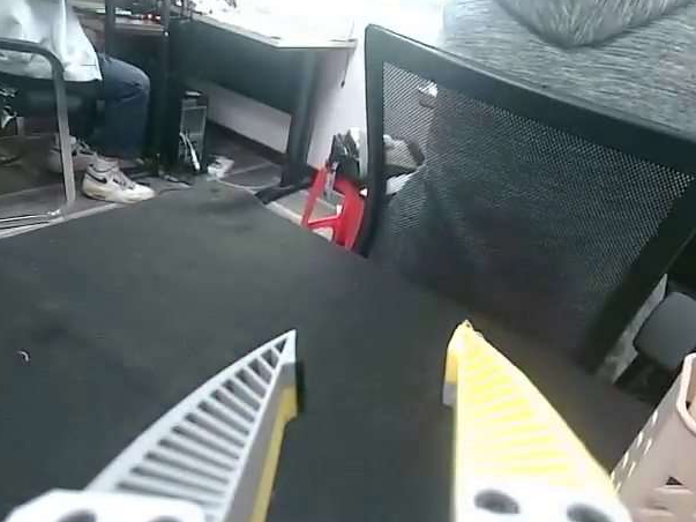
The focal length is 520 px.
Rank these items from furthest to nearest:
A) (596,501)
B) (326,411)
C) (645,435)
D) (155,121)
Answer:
(155,121), (326,411), (645,435), (596,501)

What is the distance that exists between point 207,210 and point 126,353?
24.0cm

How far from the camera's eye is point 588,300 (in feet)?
2.22

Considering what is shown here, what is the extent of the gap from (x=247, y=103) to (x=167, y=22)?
0.59 meters

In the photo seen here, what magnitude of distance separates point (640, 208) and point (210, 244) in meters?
0.47

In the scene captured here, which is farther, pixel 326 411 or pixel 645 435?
pixel 326 411

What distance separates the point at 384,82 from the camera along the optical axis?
704 mm

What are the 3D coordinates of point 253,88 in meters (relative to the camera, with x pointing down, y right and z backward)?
(-0.721, -0.395, -2.167)

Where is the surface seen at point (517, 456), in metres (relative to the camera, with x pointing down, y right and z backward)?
(0.033, 0.028, -0.089)

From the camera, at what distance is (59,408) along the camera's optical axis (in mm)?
334

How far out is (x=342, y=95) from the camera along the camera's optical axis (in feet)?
7.08

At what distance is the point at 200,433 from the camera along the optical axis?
9.2 cm

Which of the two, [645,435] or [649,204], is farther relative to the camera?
[649,204]

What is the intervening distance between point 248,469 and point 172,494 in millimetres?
14

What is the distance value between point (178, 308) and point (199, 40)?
2.00 metres

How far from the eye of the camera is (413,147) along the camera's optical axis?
73.1cm

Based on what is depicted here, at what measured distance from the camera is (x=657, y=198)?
0.57 metres

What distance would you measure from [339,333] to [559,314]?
0.37 meters

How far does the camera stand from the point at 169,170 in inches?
76.89

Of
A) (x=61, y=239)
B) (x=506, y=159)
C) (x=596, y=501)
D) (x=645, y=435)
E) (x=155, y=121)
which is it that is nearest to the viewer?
(x=596, y=501)

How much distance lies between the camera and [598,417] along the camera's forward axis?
0.46 metres

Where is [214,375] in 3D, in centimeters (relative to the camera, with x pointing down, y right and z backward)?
(8.5, -9.9, -38.8)

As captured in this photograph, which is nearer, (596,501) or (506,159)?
(596,501)
